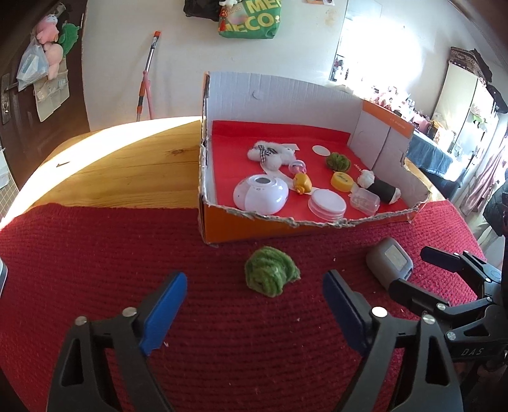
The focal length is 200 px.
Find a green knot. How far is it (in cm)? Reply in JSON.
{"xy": [269, 269], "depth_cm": 12.6}
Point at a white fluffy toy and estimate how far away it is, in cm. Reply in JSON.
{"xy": [272, 155], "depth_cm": 24.0}
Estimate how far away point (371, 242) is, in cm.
18.7
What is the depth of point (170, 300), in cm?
8.7
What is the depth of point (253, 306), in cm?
13.3
